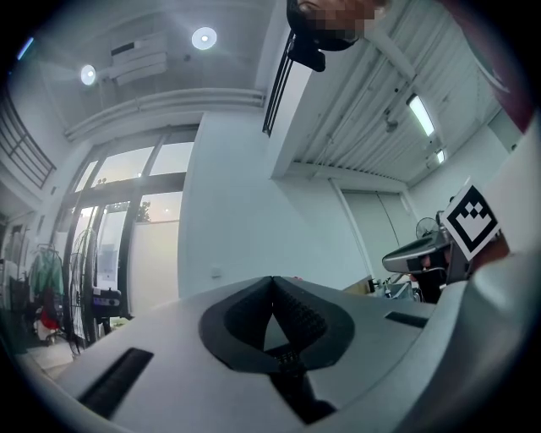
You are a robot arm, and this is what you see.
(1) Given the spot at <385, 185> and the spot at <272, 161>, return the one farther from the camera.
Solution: the spot at <385, 185>
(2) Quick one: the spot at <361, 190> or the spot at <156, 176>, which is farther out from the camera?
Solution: the spot at <361, 190>
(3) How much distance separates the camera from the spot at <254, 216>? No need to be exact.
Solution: 5 ft
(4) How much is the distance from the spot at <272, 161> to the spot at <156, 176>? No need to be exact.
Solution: 6 ft
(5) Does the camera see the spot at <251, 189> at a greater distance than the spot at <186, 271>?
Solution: yes
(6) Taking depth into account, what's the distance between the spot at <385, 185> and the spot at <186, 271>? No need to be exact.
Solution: 16 ft
